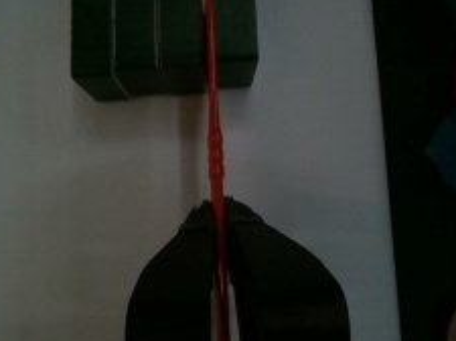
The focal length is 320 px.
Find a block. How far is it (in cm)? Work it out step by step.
Position in the image: (92, 3)
Endpoints: (72, 44), (112, 39)
Apparent span = √((112 − 72)² + (44 − 39)²) = 40 px
Actual span ≈ 1.9 cm
Depth = focal length × actual span / apparent span = 320 × 1.9 / 40 = 15.2 cm
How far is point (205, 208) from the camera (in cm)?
12.8
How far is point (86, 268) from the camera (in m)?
0.173
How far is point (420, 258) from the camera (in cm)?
16.5
